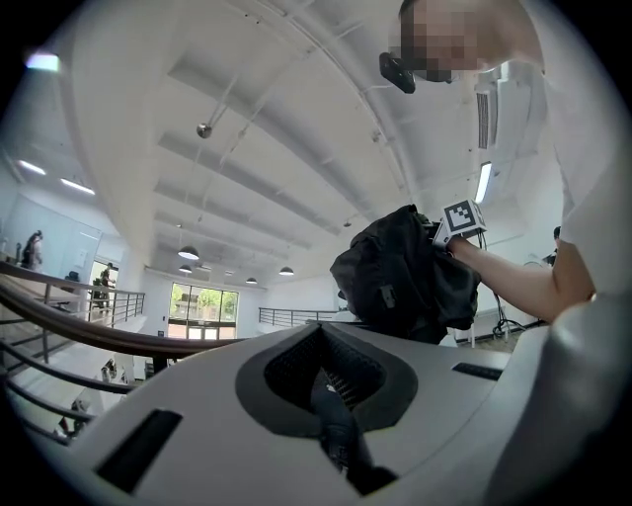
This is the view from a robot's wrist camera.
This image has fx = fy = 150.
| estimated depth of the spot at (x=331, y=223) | 478.5cm. |
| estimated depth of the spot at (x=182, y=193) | 292.9cm. |
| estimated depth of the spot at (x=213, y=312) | 609.8cm. |
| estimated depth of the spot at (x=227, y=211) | 385.7cm. |
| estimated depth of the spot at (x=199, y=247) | 507.4cm. |
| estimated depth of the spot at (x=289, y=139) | 204.6cm. |
